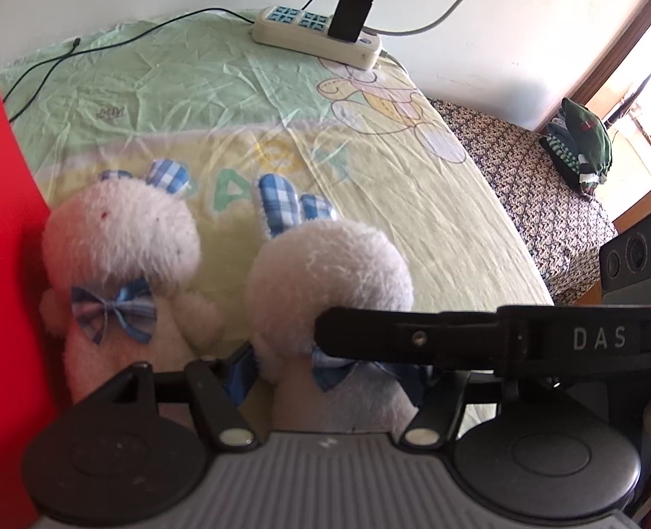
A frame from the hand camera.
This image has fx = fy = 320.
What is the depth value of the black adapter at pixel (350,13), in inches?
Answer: 11.1 inches
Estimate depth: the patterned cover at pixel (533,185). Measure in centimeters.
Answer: 62.1 centimeters
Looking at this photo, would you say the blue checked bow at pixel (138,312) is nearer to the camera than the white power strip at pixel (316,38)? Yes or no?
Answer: yes
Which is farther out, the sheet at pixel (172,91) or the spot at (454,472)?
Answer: the sheet at pixel (172,91)
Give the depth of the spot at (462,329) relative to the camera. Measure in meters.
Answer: 0.087 meters
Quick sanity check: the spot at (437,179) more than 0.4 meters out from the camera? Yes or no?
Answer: no
